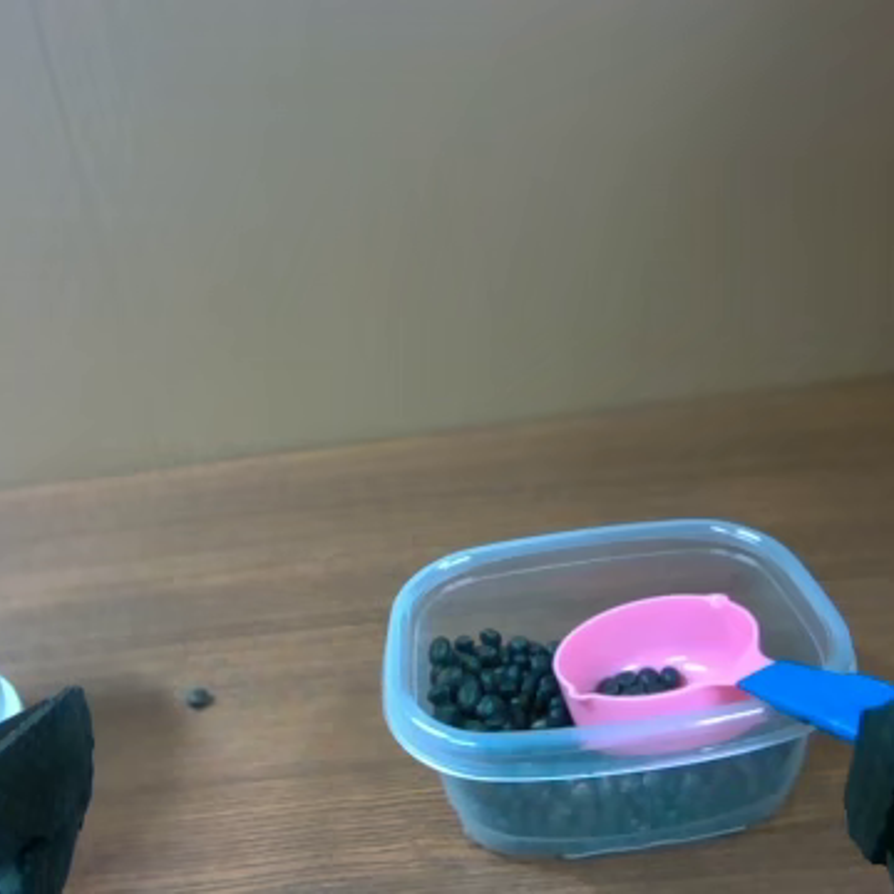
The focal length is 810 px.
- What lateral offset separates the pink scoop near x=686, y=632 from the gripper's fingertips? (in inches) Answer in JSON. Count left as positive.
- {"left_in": -3.1}
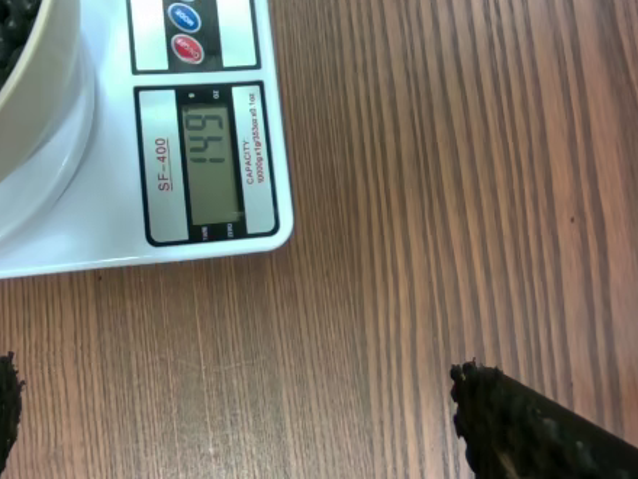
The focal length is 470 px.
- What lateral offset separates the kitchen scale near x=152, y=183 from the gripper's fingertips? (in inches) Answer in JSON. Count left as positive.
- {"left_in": 1.6}
